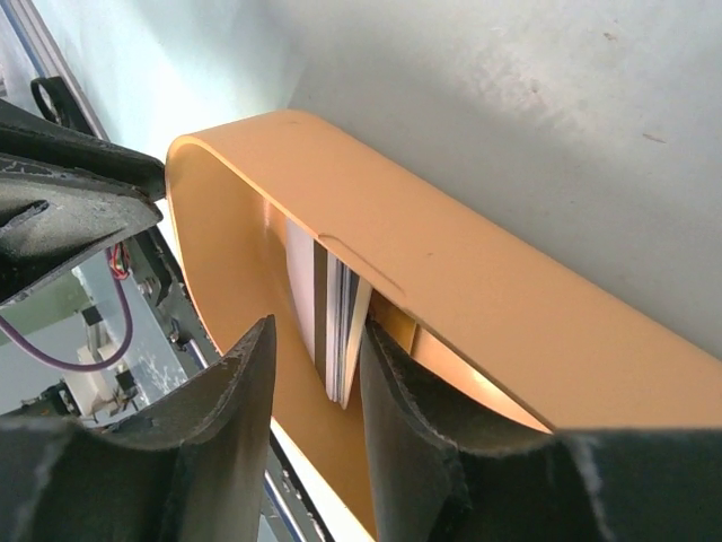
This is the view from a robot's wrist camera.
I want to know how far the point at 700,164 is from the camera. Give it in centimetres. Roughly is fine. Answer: 9
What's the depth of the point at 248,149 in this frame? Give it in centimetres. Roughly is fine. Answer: 13
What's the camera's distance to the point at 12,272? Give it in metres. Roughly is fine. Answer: 0.17
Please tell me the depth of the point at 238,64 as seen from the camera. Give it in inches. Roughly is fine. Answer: 7
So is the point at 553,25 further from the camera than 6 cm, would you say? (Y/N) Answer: Y
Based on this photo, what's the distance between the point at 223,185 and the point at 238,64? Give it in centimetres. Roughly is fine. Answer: 5
